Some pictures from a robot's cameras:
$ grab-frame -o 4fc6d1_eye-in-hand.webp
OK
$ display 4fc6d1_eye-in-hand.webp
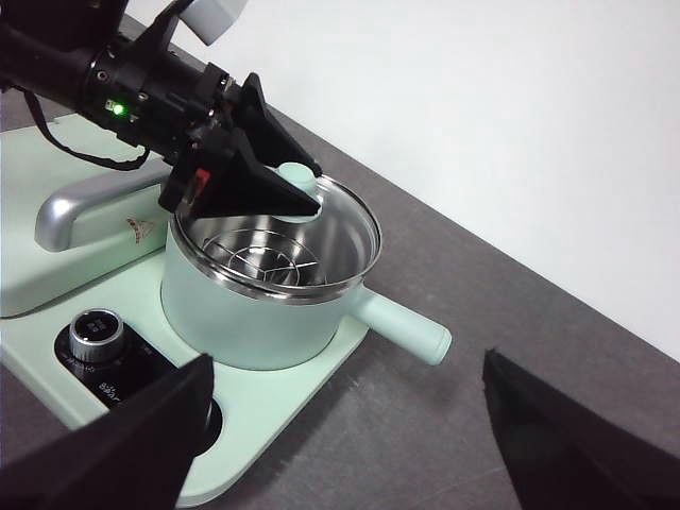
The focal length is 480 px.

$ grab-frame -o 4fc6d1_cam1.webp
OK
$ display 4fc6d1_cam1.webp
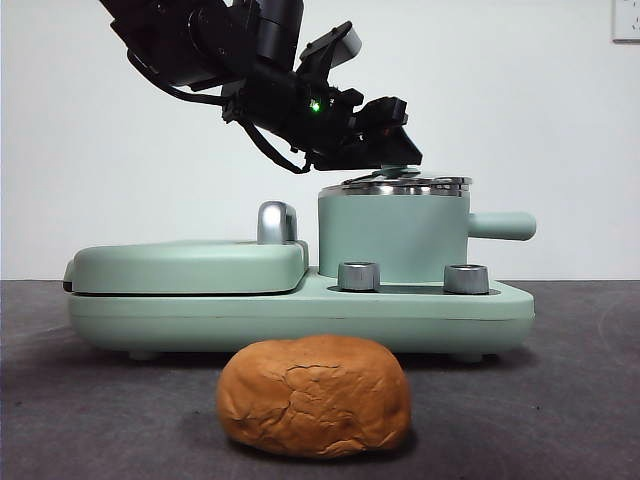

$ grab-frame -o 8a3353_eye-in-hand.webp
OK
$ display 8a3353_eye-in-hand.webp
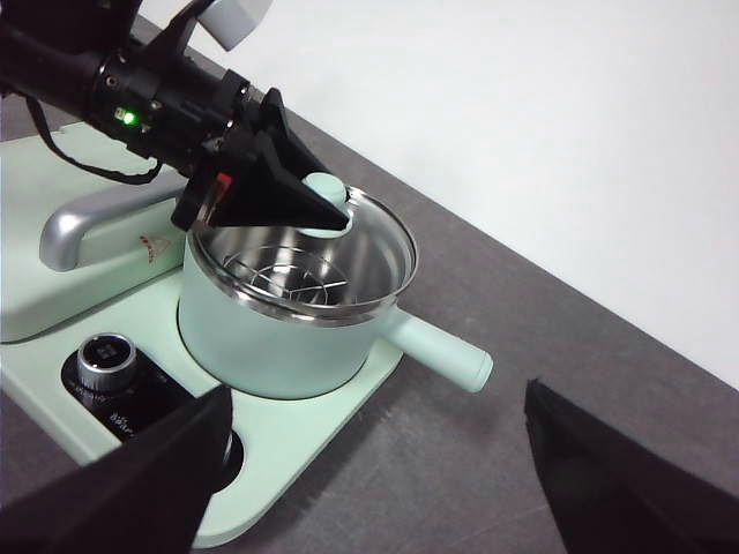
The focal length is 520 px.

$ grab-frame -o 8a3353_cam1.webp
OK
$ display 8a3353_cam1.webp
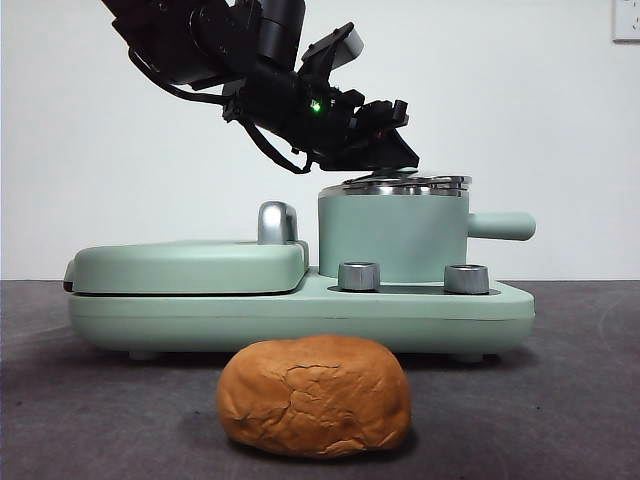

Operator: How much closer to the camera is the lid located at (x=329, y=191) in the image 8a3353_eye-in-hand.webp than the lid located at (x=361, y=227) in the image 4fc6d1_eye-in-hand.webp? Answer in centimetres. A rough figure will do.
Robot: 5
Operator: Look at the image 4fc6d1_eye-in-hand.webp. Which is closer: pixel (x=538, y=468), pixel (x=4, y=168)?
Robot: pixel (x=538, y=468)
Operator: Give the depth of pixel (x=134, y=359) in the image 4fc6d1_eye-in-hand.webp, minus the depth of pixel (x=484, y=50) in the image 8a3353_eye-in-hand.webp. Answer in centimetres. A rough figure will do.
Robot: -32
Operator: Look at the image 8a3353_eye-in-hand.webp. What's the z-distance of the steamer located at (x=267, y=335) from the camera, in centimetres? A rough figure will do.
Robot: 32
